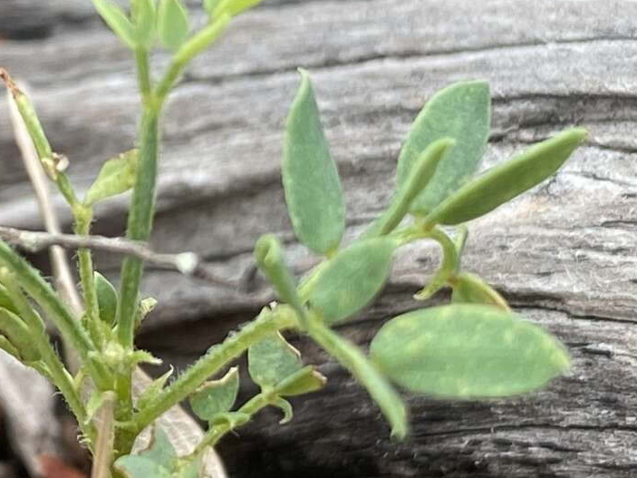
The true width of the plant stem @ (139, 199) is 0.2 cm.
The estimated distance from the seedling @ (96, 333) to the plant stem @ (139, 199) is 1.1 cm.
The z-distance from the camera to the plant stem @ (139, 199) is 17.1 cm.
